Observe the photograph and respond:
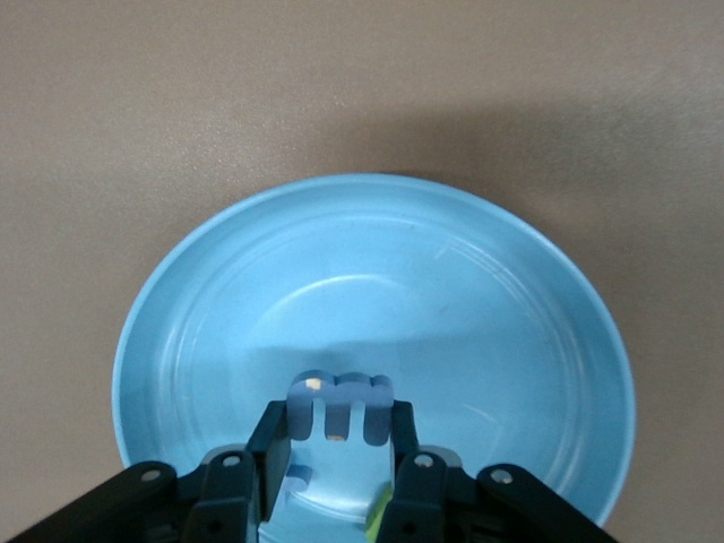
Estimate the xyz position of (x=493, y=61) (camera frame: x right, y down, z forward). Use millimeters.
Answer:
(46, -77, 156)

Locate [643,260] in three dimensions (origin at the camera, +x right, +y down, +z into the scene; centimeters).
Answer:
(10.9, -0.6, 17.1)

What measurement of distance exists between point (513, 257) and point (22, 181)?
19.9 cm

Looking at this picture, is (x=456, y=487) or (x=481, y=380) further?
(x=481, y=380)

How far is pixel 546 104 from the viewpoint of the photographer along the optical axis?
0.521ft

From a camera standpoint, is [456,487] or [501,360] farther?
[501,360]

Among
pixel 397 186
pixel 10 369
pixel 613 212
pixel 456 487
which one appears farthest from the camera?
pixel 10 369

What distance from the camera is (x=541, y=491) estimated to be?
10.3cm

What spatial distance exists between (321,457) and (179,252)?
0.110 meters

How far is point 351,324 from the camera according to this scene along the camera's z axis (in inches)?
7.07

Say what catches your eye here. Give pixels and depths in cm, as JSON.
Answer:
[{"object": "blue plate", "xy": [451, 294], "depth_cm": 17.3}]

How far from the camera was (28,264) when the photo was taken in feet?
0.618

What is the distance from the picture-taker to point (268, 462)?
12.7 centimetres

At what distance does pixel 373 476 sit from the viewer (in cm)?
19.8

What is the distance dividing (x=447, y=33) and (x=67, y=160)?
0.156m

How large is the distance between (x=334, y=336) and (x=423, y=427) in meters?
0.056

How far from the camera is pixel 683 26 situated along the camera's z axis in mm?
150

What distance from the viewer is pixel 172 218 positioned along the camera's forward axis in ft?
0.587
